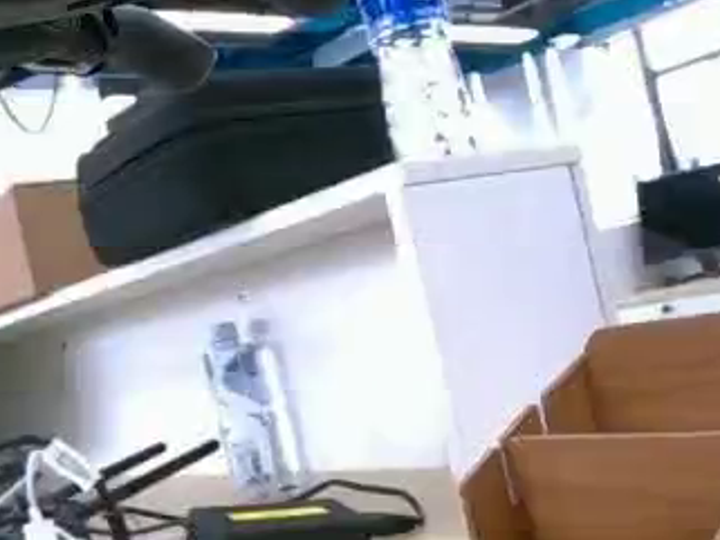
[request] How far away does the surface at <550, 247> sit from the point where this was shot (centimetres)? Reply in plain English.
[reply] Roughly 70.2 cm.
[request] Quick one: depth of the surface at <43, 252> (centimetres)? Reply in plain English.
[reply] The surface at <43, 252> sits about 98.5 cm away.
[request] Relative to the camera, is the surface at <593, 370> farther off than the surface at <508, 216>?
[reply] No.
[request] Estimate the real-world distance between the surface at <57, 525> and the surface at <43, 252>. I need it in centimetres. Reply in plain English.
[reply] Around 55.2 cm, point to point.
[request] I want to know how far the surface at <57, 525> is from the camera. I need it in centimetres. Reply in plain English.
[reply] That's 48.2 cm.
[request] The surface at <552, 334> — depth (centimetres)? Reply in plain English.
[reply] About 69.4 cm.
